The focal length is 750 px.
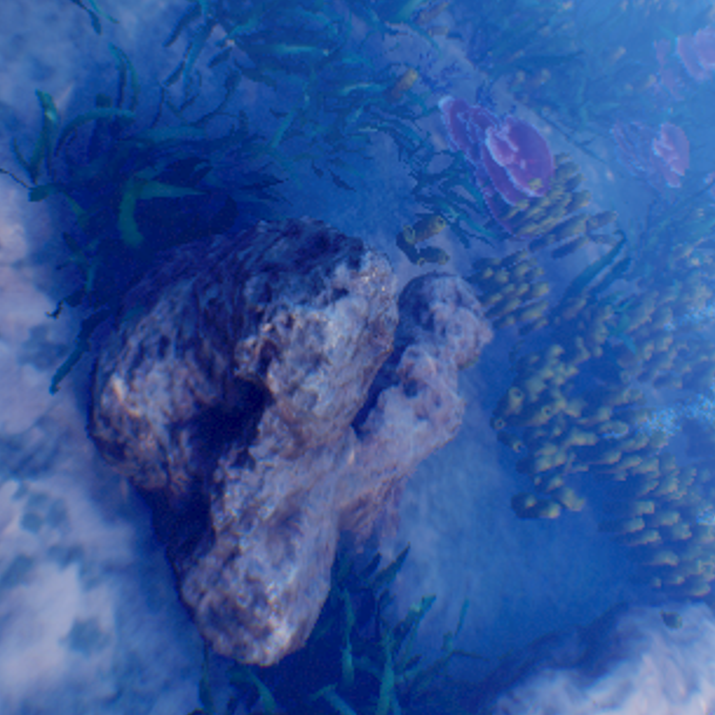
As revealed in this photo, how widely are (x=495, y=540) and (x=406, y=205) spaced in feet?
11.5

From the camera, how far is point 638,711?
6833 mm

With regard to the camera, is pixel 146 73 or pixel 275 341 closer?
pixel 275 341

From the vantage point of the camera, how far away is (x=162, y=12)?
6650 mm

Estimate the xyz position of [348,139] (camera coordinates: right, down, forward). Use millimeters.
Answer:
(-103, -2397, 7865)

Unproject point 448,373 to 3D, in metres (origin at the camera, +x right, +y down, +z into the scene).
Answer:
(0.74, 0.08, 6.15)

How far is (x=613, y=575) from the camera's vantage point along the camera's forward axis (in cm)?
852

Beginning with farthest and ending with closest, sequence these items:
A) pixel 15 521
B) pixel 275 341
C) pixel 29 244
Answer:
pixel 29 244 → pixel 15 521 → pixel 275 341

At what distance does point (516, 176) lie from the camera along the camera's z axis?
8.41m

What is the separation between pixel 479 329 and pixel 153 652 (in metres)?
3.45

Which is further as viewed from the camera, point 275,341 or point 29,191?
point 29,191

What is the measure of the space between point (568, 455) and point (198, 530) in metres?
4.53

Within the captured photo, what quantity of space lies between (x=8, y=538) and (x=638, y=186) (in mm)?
9766

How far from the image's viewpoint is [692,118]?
39.5ft

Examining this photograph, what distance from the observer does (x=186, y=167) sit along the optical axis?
18.2 feet

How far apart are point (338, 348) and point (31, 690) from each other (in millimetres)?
2534

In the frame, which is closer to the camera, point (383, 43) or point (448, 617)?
point (448, 617)

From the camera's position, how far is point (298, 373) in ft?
14.9

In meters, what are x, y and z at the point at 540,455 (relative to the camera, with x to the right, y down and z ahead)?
(1.85, 0.91, 7.88)

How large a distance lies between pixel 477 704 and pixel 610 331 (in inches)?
156

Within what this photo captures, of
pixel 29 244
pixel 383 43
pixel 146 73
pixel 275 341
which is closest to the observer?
pixel 275 341

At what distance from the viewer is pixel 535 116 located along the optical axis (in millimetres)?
10157

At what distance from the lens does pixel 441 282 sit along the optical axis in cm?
648
